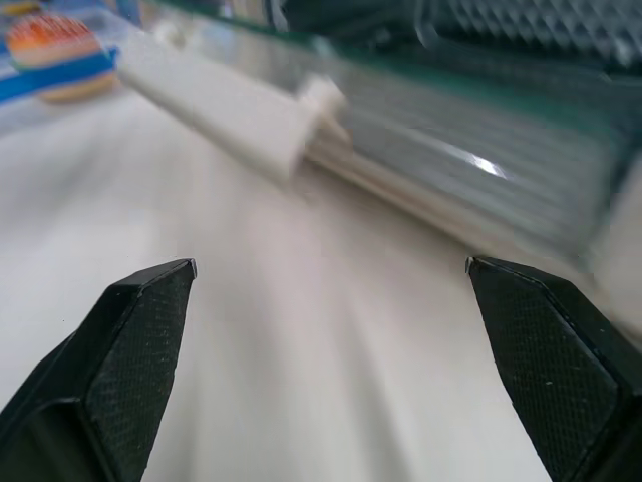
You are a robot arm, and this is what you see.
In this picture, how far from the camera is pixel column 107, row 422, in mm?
60 millimetres
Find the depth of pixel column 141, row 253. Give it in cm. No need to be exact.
26 centimetres
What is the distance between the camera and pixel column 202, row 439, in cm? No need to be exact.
17 centimetres
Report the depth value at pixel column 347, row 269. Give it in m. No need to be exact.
0.23 metres
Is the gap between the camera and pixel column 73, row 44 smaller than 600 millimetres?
yes
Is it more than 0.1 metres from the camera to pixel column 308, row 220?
yes
